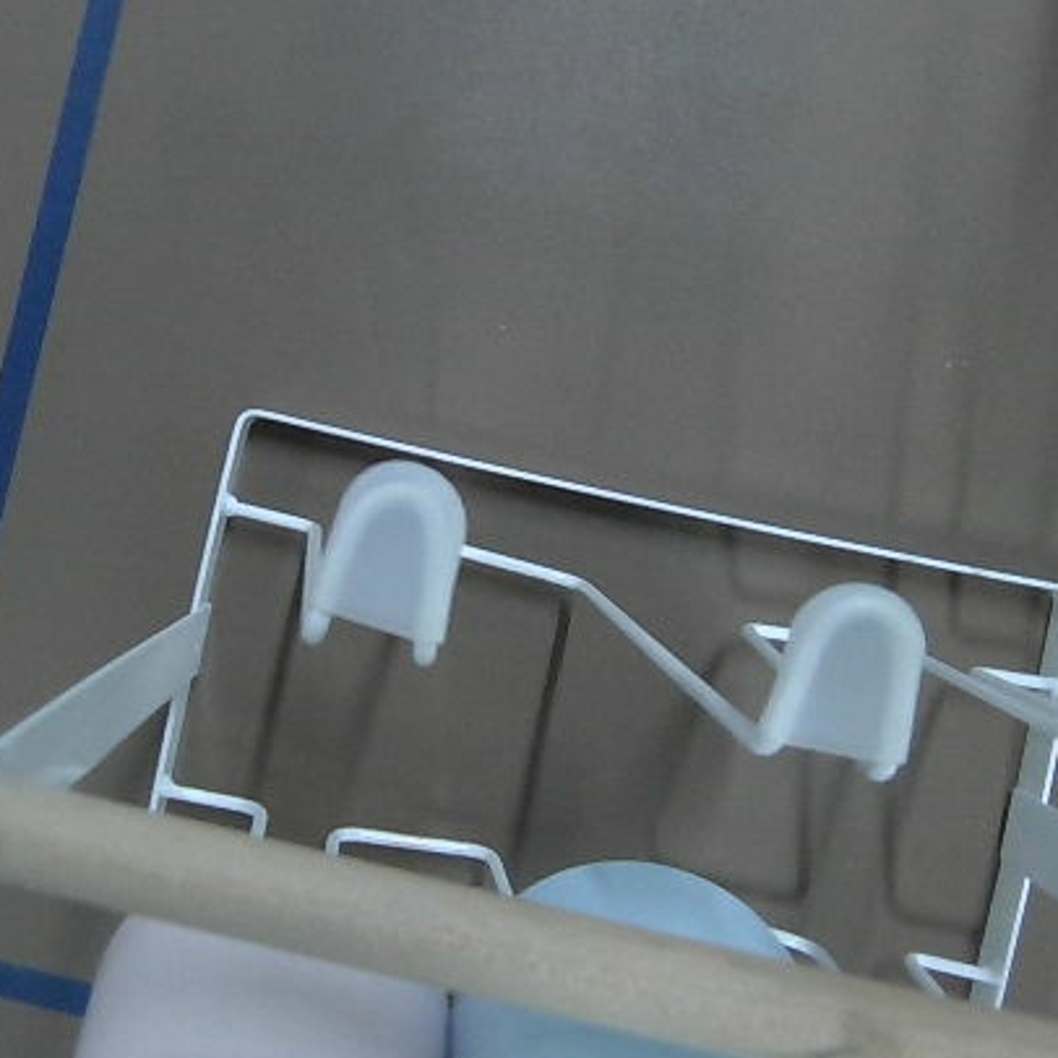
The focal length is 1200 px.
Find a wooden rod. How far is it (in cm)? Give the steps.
Location: (95, 850)
Edges: (594, 1022), (616, 926)
Span in the image = √((616 − 594)² + (1022 − 926)²) = 98 px
Physical span ≈ 1.3 cm
Distance from the camera = focal length × physical span / span in the image = 1200 × 1.3 / 98 = 15.9 cm
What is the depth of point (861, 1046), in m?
0.156
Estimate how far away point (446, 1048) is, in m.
0.210
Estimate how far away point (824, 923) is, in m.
0.327
